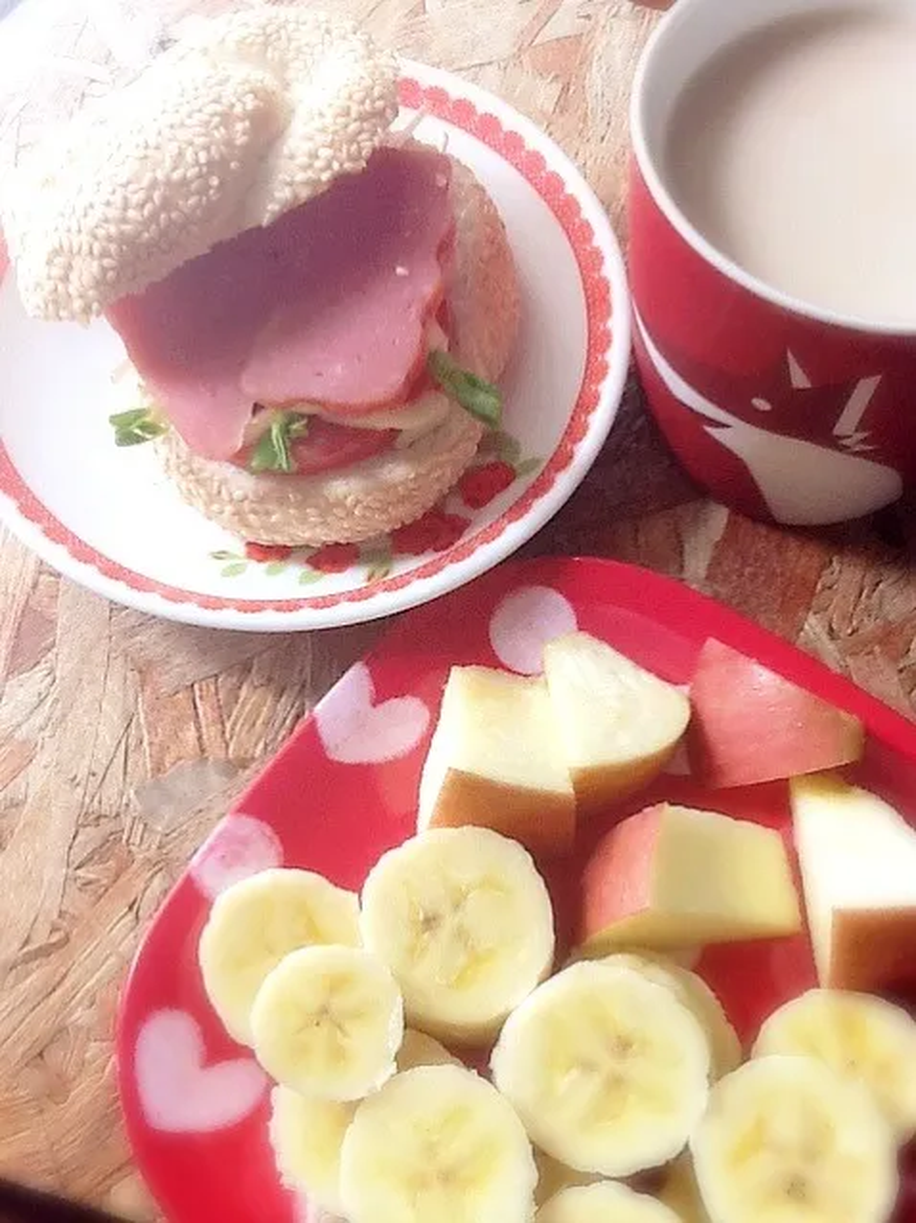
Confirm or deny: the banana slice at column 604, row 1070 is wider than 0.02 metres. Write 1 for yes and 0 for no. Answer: 1
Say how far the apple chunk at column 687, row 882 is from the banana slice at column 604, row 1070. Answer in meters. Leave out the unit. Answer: 0.03
